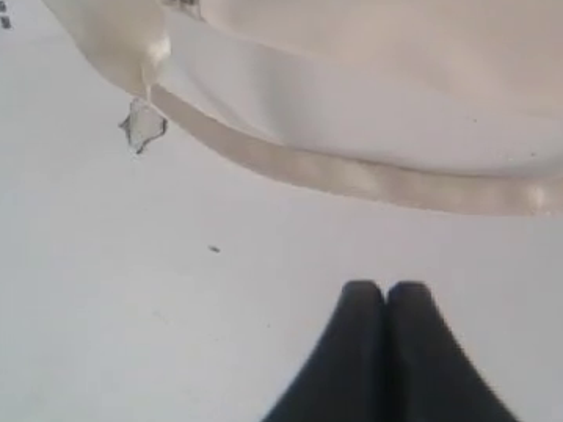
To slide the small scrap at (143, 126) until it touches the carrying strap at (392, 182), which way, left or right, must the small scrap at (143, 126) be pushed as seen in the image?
right
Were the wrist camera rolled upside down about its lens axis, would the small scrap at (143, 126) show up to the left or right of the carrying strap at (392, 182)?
right
